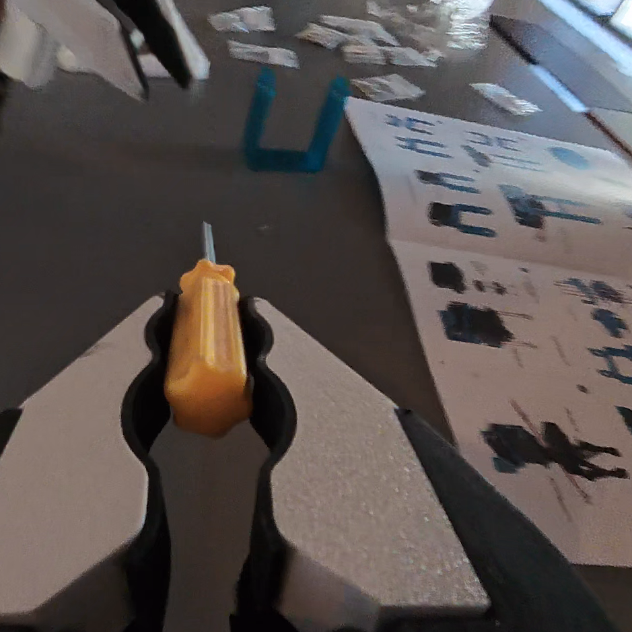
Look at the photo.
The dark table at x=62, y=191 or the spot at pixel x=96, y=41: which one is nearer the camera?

spot at pixel x=96, y=41

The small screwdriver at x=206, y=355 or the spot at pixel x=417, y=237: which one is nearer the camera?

small screwdriver at x=206, y=355

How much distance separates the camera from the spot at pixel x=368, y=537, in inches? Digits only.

2.9

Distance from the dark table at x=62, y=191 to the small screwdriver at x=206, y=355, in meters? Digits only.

0.258

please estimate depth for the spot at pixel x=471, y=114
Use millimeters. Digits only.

577

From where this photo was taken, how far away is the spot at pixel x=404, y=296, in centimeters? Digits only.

34.5

